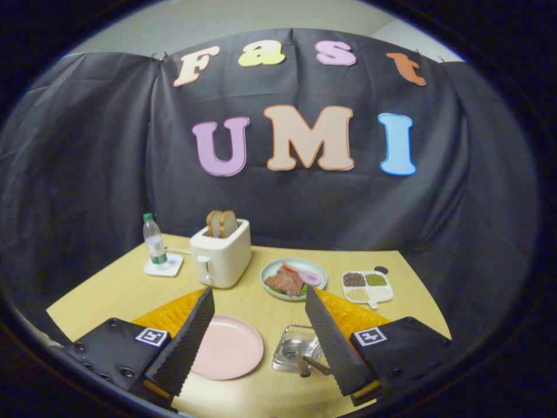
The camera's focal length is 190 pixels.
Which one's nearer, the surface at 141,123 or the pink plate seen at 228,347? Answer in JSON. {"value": "pink plate seen at 228,347"}
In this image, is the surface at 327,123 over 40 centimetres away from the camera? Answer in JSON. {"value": true}
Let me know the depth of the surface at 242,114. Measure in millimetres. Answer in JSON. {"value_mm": 715}
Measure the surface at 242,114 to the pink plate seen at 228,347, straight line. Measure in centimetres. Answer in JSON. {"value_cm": 91.7}
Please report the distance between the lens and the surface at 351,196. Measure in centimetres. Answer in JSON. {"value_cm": 71.6}
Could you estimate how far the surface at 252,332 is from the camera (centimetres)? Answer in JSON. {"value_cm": 32.8}
